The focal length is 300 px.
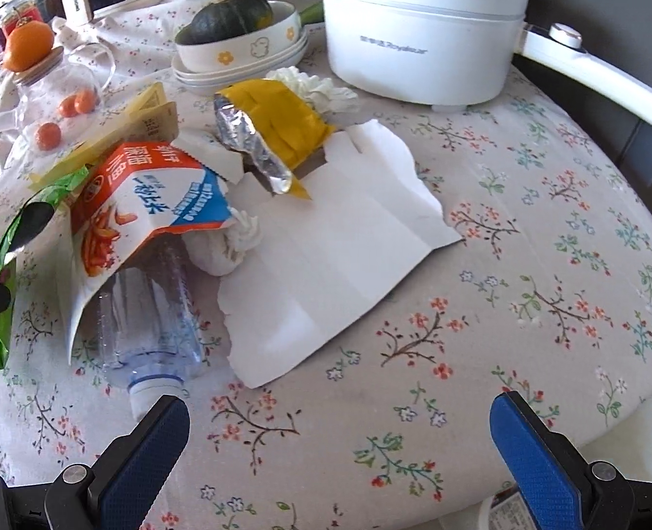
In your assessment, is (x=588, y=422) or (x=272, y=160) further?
(x=272, y=160)

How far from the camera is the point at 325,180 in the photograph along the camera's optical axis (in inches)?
10.82

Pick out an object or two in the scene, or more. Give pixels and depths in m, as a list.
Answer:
- bowl (249, 50): 0.321 m
- dark green squash (229, 13): 0.308 m
- white pot (419, 24): 0.247 m

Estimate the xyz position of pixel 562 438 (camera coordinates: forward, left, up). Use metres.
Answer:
(0.069, -0.064, -0.046)

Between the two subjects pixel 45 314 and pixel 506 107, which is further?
pixel 506 107

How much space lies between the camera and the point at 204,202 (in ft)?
0.66

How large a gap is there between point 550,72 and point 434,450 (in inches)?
26.03

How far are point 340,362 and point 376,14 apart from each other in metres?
0.29

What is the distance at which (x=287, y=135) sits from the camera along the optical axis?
0.26 m

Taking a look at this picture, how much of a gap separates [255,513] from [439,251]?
0.659 feet

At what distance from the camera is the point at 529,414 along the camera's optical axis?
0.08 meters

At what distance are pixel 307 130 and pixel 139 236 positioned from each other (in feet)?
0.51

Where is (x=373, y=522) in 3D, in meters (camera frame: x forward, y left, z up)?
(0.142, -0.023, -0.132)

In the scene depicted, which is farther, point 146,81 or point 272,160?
point 146,81

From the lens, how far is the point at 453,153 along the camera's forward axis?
291mm

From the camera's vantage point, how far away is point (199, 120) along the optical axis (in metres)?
0.35

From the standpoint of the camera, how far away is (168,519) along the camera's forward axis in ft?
0.47

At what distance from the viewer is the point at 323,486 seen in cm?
15.5
